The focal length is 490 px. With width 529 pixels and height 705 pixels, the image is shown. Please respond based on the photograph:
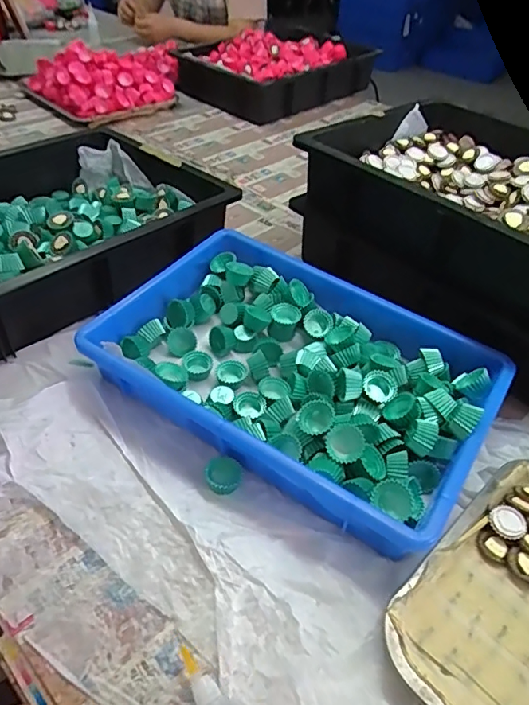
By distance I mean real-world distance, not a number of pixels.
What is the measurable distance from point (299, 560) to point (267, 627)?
54 millimetres

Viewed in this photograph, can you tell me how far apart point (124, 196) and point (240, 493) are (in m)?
0.472

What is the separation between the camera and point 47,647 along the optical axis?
338 mm

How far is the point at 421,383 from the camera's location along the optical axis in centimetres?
49.7

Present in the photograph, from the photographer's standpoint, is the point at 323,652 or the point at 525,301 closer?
the point at 323,652

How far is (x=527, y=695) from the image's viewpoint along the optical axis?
1.093ft

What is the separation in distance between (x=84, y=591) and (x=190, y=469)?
124 mm

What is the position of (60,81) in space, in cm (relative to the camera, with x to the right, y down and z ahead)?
(-43.1, -57.4, 104.7)

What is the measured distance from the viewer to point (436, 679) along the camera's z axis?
0.335m

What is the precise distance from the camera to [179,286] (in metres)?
0.573

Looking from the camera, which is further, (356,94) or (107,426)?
(356,94)

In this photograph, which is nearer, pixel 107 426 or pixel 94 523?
pixel 94 523

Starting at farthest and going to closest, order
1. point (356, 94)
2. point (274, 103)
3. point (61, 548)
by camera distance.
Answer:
point (356, 94), point (274, 103), point (61, 548)

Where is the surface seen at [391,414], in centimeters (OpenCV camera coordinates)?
(12.0, 5.9, 46.6)

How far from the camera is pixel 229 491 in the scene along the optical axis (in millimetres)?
427

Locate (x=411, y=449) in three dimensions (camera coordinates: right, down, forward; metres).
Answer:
(0.128, 0.084, 0.430)

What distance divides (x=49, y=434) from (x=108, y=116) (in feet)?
2.647

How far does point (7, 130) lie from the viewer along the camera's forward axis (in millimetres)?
1021

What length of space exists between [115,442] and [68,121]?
0.867 meters

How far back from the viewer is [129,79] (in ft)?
3.439

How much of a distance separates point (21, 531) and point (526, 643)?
39.2 cm

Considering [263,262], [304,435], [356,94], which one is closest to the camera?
[304,435]

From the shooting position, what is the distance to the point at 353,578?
1.235 feet
